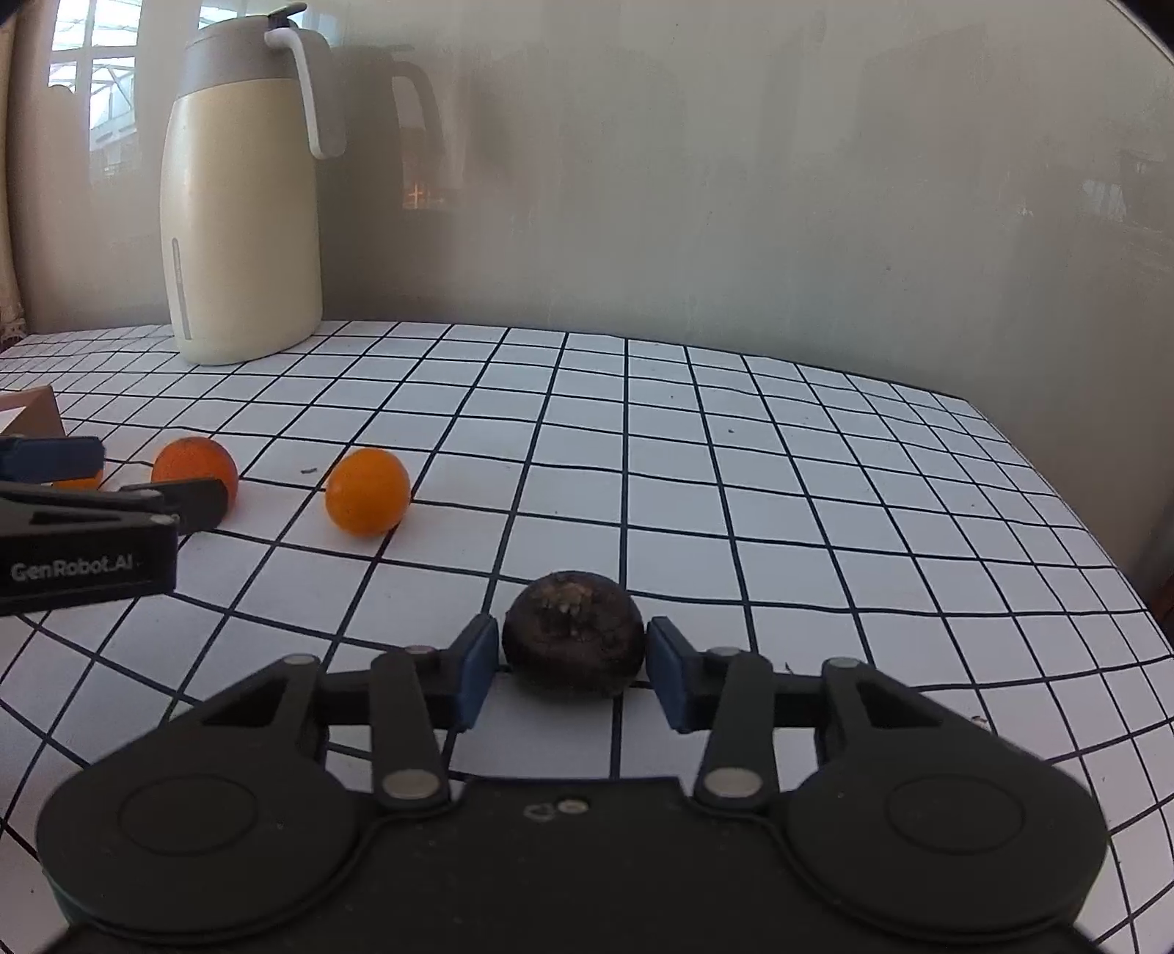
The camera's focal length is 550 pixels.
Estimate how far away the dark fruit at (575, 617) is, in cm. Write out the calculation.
Actual span ≈ 3.2 cm
Opposite edges: (568, 689), (581, 572)
Span in pixels = √((581 − 568)² + (689 − 572)²) = 118 px
Distance from the camera = focal length × actual span ÷ span in pixels = 550 × 3.2 ÷ 118 = 14.9 cm
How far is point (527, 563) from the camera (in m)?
0.209
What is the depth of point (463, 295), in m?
0.452
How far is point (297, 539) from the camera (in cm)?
20.8
